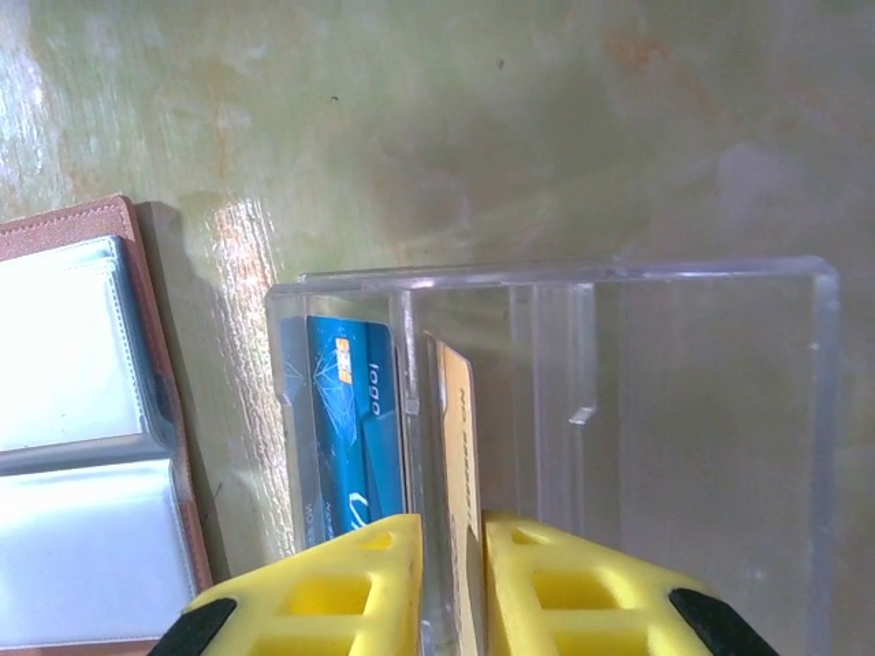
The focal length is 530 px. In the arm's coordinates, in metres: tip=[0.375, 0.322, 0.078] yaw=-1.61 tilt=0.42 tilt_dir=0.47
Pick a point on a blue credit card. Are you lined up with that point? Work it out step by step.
Blue credit card: at (353, 425)
Where the gripper would land: (493, 442)
Gap right in the image ≈ -0.030 m
Gap up in the image ≈ 0.011 m
Image right, in the arm's axes = (cos(yaw), sin(yaw)) = (cos(-1.61), sin(-1.61)) = (-0.039, -0.999)
Image up, in the arm's axes = (-sin(yaw), cos(yaw)) = (0.999, -0.039)
Move = gap right × image right + gap up × image up = -0.030 × (-0.039, -0.999) + 0.011 × (0.999, -0.039) = (0.012, 0.030) m
Target = tip + move = (0.375, 0.322) + (0.012, 0.030) = (0.387, 0.352) m
Distance to move = √(0.012² + 0.030²) = 0.032 m
Lined up (within 0.02 m)? 0.032 ≥ 0.02, so no
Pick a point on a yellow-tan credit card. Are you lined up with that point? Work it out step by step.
Yellow-tan credit card: at (461, 438)
Where the gripper would land: (493, 442)
Gap right in the image ≈ 0.002 m
Gap up in the image ≈ 0.017 m
Image right, in the arm's axes = (cos(yaw), sin(yaw)) = (cos(-1.61), sin(-1.61)) = (-0.039, -0.999)
Image up, in the arm's axes = (-sin(yaw), cos(yaw)) = (0.999, -0.039)
Move = gap right × image right + gap up × image up = 0.002 × (-0.039, -0.999) + 0.017 × (0.999, -0.039) = (0.017, -0.003) m
Target = tip + move = (0.375, 0.322) + (0.017, -0.003) = (0.392, 0.319) m
Distance to move = √(0.017² + (-0.003)²) = 0.017 m
Lined up (within 0.02 m)? 0.017 < 0.02, so yes
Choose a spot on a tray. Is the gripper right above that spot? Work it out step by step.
Tray: at (615, 274)
Where the gripper would land: (493, 442)
Gap right in the image ≈ 0.033 m
Gap up in the image ≈ 0.046 m
Image right, in the arm's axes = (cos(yaw), sin(yaw)) = (cos(-1.61), sin(-1.61)) = (-0.039, -0.999)
Image up, in the arm's axes = (-sin(yaw), cos(yaw)) = (0.999, -0.039)
Move = gap right × image right + gap up × image up = 0.033 × (-0.039, -0.999) + 0.046 × (0.999, -0.039) = (0.045, -0.035) m
Target = tip + move = (0.375, 0.322) + (0.045, -0.035) = (0.420, 0.287) m
Distance to move = √(0.045² + (-0.035)²) = 0.057 m
Lined up (within 0.02 m)? 0.057 ≥ 0.02, so no
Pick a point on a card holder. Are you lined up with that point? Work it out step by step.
Card holder: at (69, 438)
Where the gripper would land: (493, 442)
Gap right in the image ≈ -0.138 m
Gap up in the image ≈ -0.002 m
Image right, in the arm's axes = (cos(yaw), sin(yaw)) = (cos(-1.61), sin(-1.61)) = (-0.039, -0.999)
Image up, in the arm's axes = (-sin(yaw), cos(yaw)) = (0.999, -0.039)
Move = gap right × image right + gap up × image up = -0.138 × (-0.039, -0.999) + (-0.002) × (0.999, -0.039) = (0.003, 0.138) m
Target = tip + move = (0.375, 0.322) + (0.003, 0.138) = (0.378, 0.460) m
Distance to move = √(0.003² + 0.138²) = 0.138 m
Lined up (within 0.02 m)? 0.138 ≥ 0.02, so no
